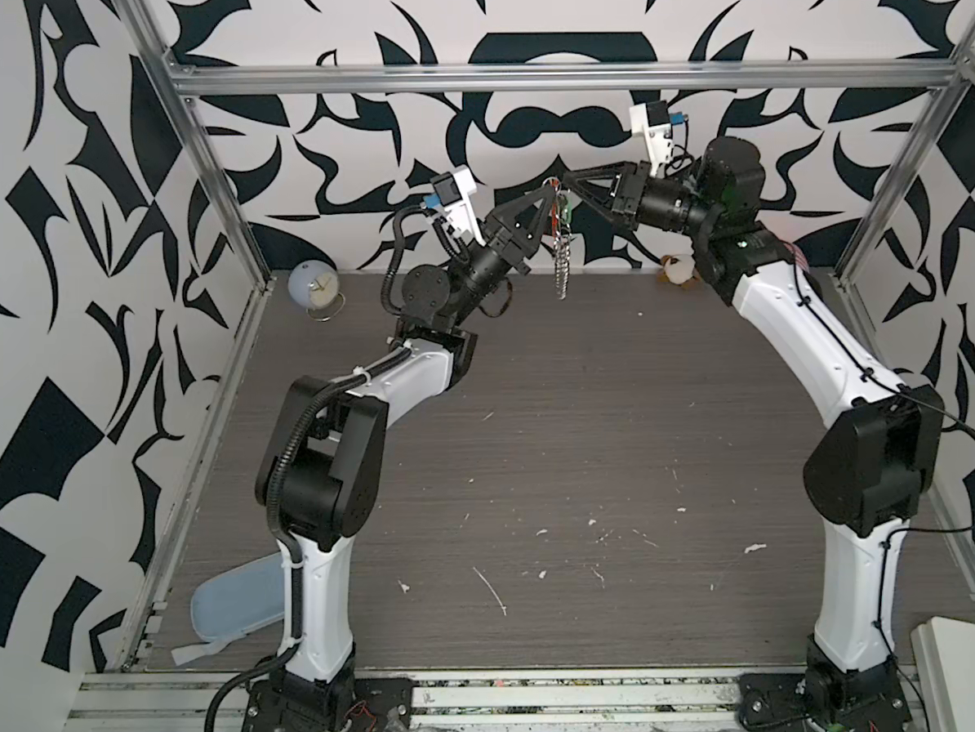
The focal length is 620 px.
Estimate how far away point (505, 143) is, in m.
1.07
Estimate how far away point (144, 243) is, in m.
0.92
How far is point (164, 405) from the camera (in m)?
0.97
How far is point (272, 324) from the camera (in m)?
1.21
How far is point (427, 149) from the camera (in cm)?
108.1
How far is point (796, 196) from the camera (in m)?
1.16
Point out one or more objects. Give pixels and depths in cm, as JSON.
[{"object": "aluminium frame", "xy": [927, 69], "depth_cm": 96.8}]
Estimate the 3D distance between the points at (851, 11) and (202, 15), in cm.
94.5
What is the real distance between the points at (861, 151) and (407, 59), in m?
0.79
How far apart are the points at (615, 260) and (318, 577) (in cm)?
87.8
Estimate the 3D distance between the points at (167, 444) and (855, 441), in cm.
95.8
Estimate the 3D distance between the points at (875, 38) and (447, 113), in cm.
67.1
